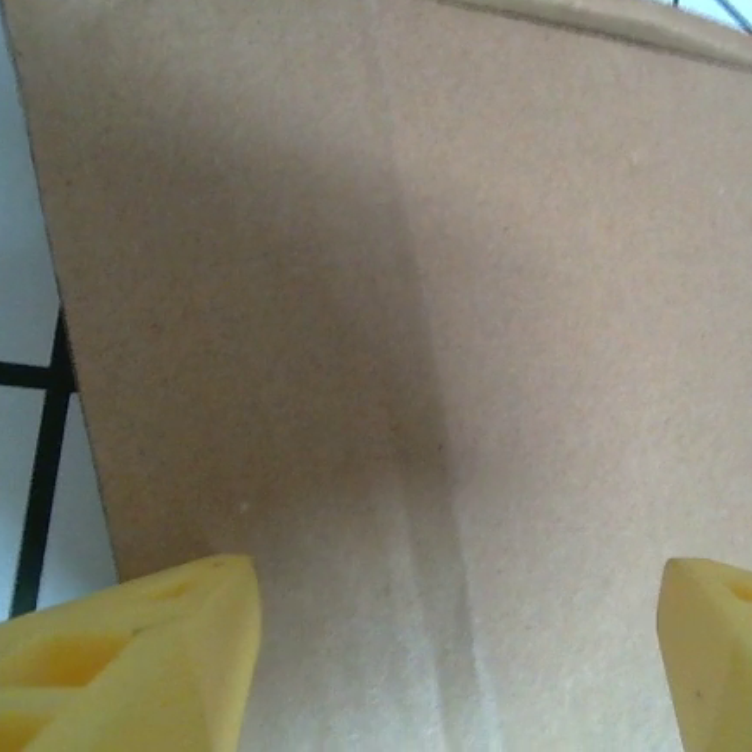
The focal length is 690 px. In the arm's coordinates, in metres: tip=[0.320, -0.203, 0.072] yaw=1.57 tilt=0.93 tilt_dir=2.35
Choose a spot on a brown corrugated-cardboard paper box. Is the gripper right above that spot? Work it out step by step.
Brown corrugated-cardboard paper box: at (296, 125)
Going straight down, the gripper lands at: (327, 558)
Offset right in the picture ~ -0.009 m
Offset up in the picture ~ 0.075 m
Picture right, in the arm's axes = (cos(yaw), sin(yaw)) = (cos(1.57), sin(1.57)) = (0.001, 1.000)
Picture up, in the arm's axes = (-sin(yaw), cos(yaw)) = (-1.000, 0.001)
Move = offset right * picture right + offset up * picture up = -0.009 * (0.001, 1.000) + 0.075 * (-1.000, 0.001) = (-0.075, -0.009) m
New position = tip + move = (0.320, -0.203) + (-0.075, -0.009) = (0.245, -0.212) m
Length of the move = sqrt((-0.075)**2 + (-0.009)**2) = 0.076 m
Lined up (within 0.02 m)? 0.076 >= 0.02, so no
